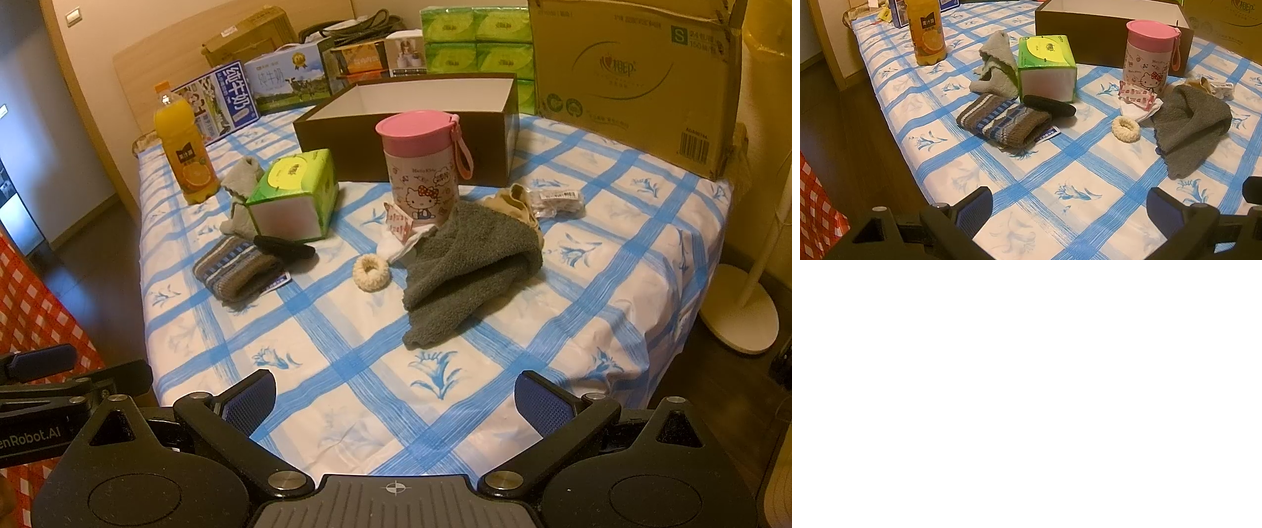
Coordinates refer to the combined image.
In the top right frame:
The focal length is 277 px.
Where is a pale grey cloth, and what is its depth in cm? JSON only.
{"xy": [997, 67], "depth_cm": 48.9}
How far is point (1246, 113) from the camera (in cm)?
47.6
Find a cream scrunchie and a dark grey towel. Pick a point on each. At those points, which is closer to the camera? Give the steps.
Cream scrunchie: pixel (1126, 129), depth ≈ 44.6 cm
Dark grey towel: pixel (1190, 126), depth ≈ 38.0 cm
Comparison: 38.0 < 44.6
Answer: dark grey towel
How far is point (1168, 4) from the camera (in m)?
0.69
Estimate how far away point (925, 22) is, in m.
0.56
